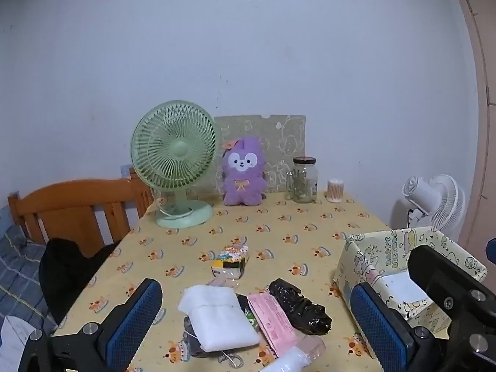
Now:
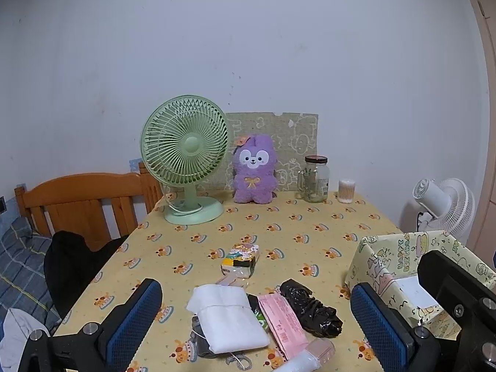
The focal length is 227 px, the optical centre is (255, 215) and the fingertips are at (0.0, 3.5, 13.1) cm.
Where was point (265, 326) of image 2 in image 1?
[255, 325]
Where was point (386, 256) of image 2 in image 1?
[374, 253]
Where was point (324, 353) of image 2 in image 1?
[314, 349]
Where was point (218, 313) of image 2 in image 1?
[209, 313]
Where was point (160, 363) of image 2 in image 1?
[154, 363]
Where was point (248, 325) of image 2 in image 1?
[239, 324]
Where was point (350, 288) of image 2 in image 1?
[339, 286]
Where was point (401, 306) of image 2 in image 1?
[387, 302]
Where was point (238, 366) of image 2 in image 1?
[230, 364]
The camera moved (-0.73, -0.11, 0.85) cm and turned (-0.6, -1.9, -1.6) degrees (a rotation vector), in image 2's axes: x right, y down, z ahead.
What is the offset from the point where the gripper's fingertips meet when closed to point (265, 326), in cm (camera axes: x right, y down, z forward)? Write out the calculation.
Same point in image 1: (255, 325)
Lens distortion: small
With the camera's turn undone = (255, 325) rotated by (0.6, 1.9, 1.6) degrees = (259, 322)
Disparity in x = 259 - 265 = -6 px, too small to triangulate
Depth by eye ≈ 26.0 cm
Right of the camera ≈ 1.3 cm
Down from the camera ≈ 13.8 cm
Offset = (right, down, depth) - fingertips = (1.3, 13.8, 26.0) - (0.0, 3.5, 13.1) = (1.3, 10.3, 12.9) cm
Between the fingers? no
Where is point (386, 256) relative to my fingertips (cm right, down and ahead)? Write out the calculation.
Same point in image 1: (374, 253)
Lens distortion: too large to triangulate
Depth by eye ≈ 30.4 cm
Right of the camera ≈ 20.2 cm
Down from the camera ≈ 6.2 cm
Offset = (right, down, depth) - fingertips = (20.2, 6.2, 30.4) - (0.0, 3.5, 13.1) = (20.2, 2.7, 17.3) cm
Between the fingers? no
